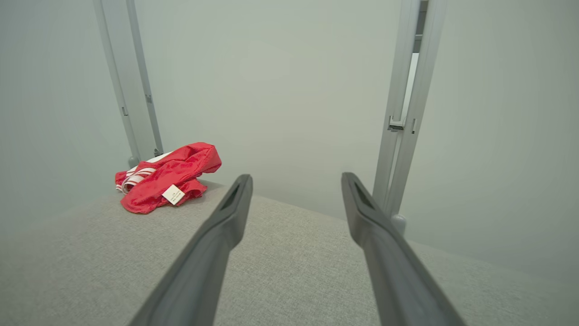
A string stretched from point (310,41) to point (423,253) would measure 52.5 centimeters.
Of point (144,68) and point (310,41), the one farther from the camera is point (144,68).
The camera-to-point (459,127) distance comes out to 47.2 centimeters.
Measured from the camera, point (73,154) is 79.1 centimeters away.
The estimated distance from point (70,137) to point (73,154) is 6.2 centimeters.
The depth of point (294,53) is 60.2 centimeters.
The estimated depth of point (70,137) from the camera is 77.5 centimeters.
